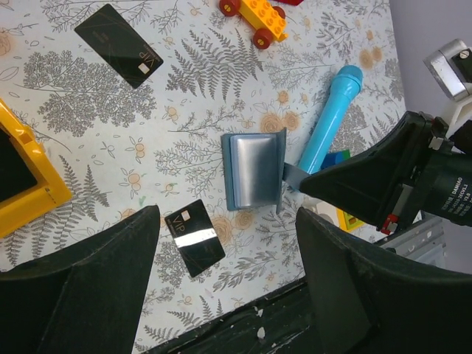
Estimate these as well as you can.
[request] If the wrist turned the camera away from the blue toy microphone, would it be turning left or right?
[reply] Left.
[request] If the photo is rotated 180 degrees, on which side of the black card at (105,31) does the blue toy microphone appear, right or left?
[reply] Left.
